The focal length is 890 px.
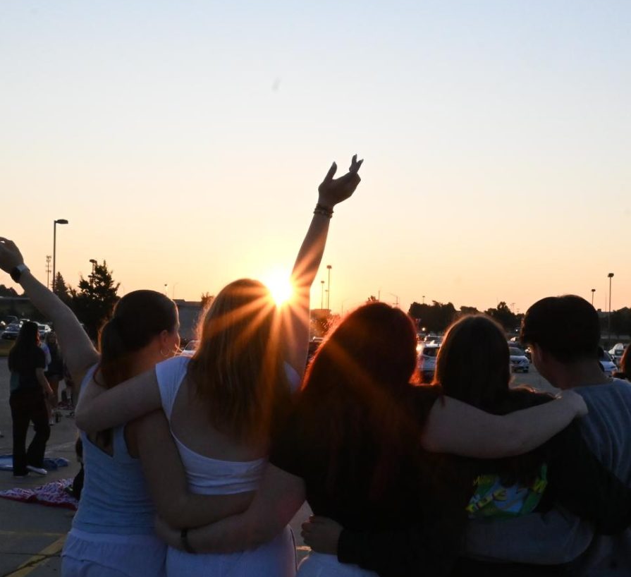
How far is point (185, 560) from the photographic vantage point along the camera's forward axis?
9.16ft

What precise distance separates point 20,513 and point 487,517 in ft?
23.5

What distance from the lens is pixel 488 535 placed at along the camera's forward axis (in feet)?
8.71

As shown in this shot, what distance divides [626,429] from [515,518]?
54cm

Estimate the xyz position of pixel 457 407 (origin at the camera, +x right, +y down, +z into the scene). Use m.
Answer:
(0.41, 0.34, 2.57)

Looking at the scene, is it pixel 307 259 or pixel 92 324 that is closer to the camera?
pixel 307 259

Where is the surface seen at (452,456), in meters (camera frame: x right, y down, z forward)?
(0.39, 0.48, 2.57)

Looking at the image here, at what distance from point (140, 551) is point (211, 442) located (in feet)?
1.71

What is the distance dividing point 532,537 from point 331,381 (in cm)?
76

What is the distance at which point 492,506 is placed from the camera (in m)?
2.64

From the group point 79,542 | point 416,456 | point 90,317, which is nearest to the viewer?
point 416,456

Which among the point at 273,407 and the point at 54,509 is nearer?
the point at 273,407

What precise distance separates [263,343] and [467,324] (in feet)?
2.05

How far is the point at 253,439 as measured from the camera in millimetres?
2751

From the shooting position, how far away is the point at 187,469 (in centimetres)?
281

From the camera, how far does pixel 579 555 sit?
9.43ft

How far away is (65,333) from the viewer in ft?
10.7

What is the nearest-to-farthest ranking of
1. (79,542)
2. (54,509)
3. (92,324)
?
(79,542)
(54,509)
(92,324)

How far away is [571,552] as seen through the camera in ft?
8.92

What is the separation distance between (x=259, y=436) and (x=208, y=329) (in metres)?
0.37

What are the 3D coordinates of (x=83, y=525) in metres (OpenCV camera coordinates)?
(-0.80, 0.81, 3.04)

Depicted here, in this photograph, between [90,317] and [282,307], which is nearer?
[282,307]

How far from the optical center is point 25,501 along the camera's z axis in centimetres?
932
